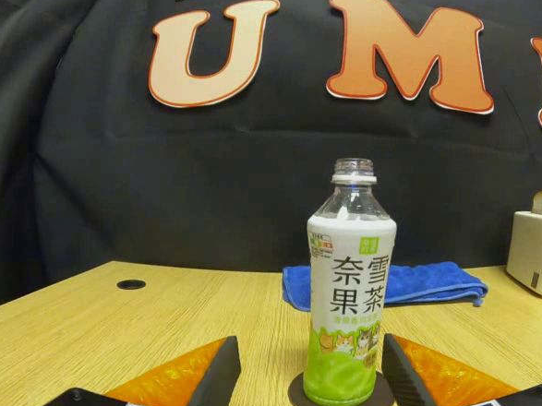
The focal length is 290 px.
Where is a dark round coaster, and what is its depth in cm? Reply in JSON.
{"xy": [379, 402], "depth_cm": 20.4}
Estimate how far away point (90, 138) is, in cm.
52.1
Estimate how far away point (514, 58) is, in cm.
51.6
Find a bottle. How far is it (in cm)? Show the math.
Position in the image: (350, 225)
Edge pixels: (311, 282), (386, 284)
Apparent size = √((386 - 311)² + (284 - 282)²) = 75 px
Physical size ≈ 5.2 cm
Depth = focal length × physical size / apparent size = 290 × 5.2 / 75 = 20.1 cm
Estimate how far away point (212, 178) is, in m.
0.554
